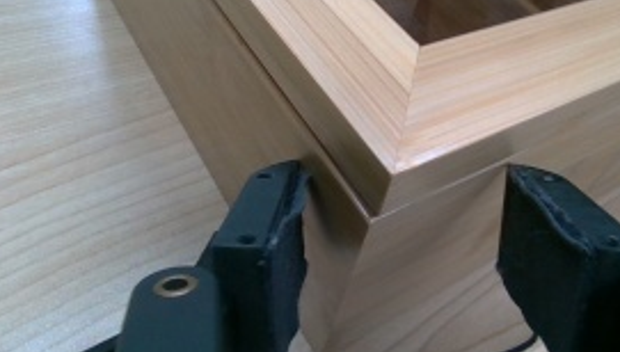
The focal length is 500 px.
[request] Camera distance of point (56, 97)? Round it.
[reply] 20 cm
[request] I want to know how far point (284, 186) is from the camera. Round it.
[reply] 9 cm
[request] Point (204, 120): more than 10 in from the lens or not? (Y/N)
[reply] N
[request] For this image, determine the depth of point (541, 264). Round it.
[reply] 8 cm
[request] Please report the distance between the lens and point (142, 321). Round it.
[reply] 6 cm
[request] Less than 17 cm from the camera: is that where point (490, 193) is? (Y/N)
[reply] Y
